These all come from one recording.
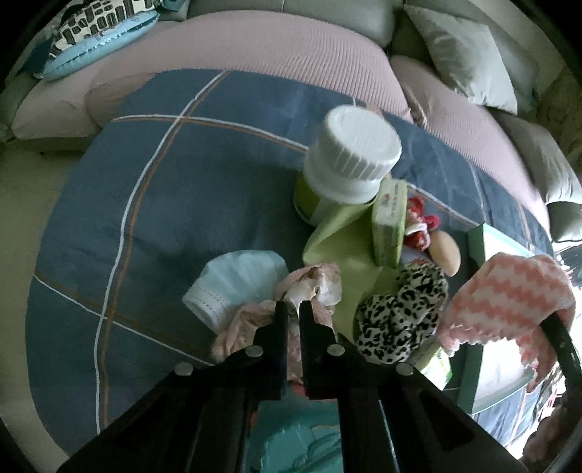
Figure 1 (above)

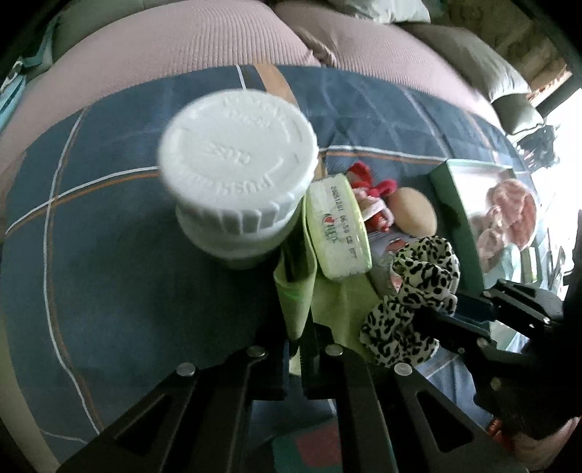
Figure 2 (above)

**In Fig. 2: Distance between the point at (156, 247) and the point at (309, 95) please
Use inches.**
7.6 inches

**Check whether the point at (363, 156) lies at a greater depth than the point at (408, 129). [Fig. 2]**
no

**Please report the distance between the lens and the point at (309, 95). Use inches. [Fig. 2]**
7.1 inches

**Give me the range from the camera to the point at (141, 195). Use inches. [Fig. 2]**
5.1 inches

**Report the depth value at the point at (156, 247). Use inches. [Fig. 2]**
4.9 inches

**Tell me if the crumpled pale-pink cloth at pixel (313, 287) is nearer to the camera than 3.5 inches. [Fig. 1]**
no

